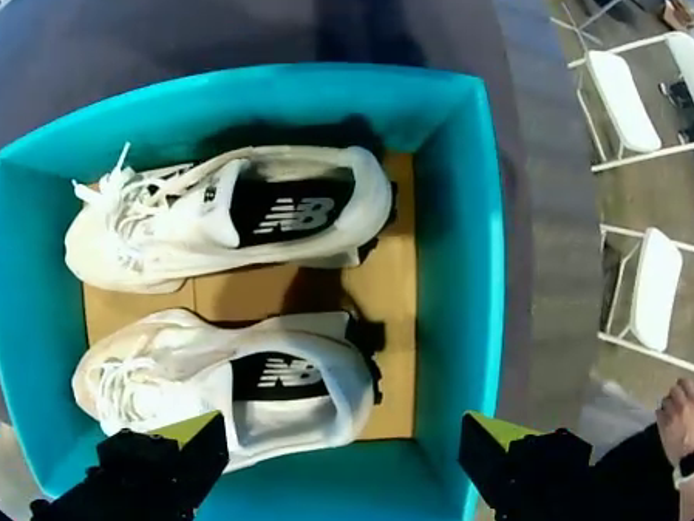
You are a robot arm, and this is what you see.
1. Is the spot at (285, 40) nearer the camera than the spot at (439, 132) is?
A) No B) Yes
A)
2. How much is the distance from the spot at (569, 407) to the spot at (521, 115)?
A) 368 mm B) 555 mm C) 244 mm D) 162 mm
A)
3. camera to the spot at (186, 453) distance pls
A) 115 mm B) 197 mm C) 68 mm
C)
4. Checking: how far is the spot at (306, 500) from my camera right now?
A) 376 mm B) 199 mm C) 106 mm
B)
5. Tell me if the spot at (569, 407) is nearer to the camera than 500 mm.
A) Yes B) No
A)
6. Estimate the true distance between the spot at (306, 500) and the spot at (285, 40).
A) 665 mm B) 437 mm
B)
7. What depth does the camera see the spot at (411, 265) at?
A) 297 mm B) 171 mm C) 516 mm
A)
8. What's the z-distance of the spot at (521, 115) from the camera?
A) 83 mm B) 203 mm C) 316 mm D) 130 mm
C)
